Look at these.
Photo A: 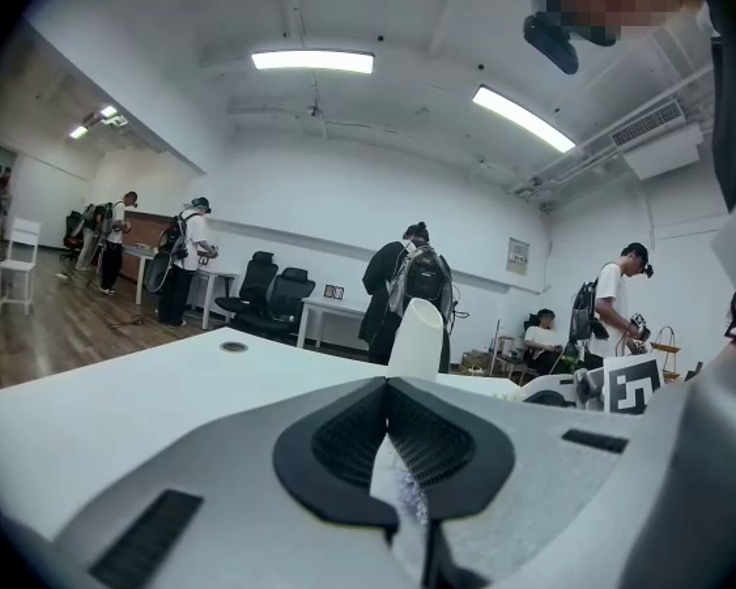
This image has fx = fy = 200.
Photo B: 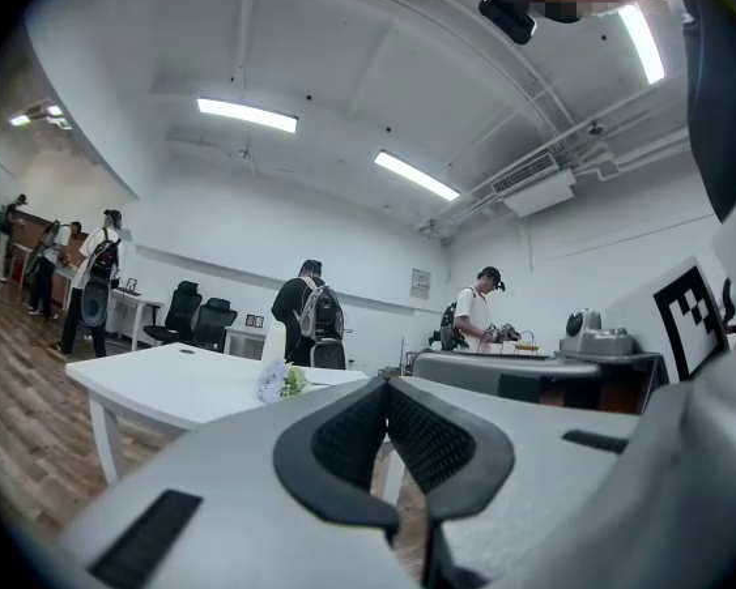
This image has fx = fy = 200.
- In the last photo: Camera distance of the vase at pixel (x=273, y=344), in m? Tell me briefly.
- Approximately 0.62 m.
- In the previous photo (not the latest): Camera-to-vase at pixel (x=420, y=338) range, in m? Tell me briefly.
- Depth: 0.25 m.
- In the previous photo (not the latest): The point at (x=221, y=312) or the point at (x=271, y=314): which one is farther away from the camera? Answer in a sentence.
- My answer is the point at (x=221, y=312).
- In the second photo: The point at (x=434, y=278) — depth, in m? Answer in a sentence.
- Its depth is about 3.83 m.
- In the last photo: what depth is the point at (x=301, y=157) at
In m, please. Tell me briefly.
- Looks like 2.57 m.
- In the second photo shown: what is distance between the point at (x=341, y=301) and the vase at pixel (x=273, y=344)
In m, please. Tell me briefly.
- Approximately 2.56 m.
